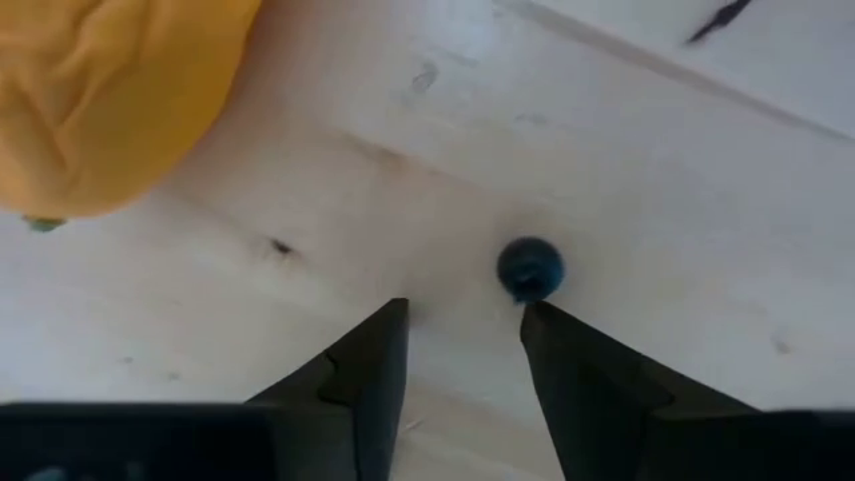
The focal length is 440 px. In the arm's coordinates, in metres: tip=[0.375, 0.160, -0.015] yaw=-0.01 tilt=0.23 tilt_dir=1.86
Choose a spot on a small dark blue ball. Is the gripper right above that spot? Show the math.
Small dark blue ball: pixel (529, 267)
Where the gripper would land: (470, 316)
Gap right in the picture: about 0.013 m
Gap up in the picture: about 0.014 m
Picture right, in the arm's axes = (cos(yaw), sin(yaw)) = (cos(-0.01), sin(-0.01)) = (1.000, -0.010)
Picture up, in the arm's axes = (-sin(yaw), cos(yaw)) = (0.010, 1.000)
Move = gap right * picture right + gap up * picture up = 0.013 * (1.000, -0.010) + 0.014 * (0.010, 1.000) = (0.013, 0.014) m
Target = tip + move = (0.375, 0.160) + (0.013, 0.014) = (0.388, 0.174) m
Distance to move = sqrt(0.013^2 + 0.014^2) = 0.019 m
Lined up (within 0.02 m)? 0.019 < 0.02, so yes
